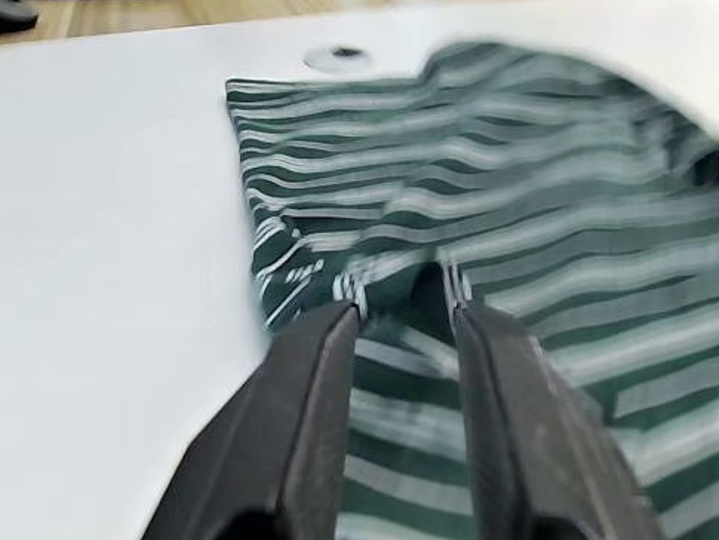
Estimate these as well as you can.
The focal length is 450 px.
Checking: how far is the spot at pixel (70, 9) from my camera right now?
46.4 cm.

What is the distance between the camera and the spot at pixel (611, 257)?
Depth: 18.5 cm.

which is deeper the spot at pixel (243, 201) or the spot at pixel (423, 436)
The spot at pixel (243, 201) is the more distant one.

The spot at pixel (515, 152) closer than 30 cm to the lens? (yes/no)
yes

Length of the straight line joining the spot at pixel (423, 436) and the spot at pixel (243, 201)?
Best guess: 15.2 cm.

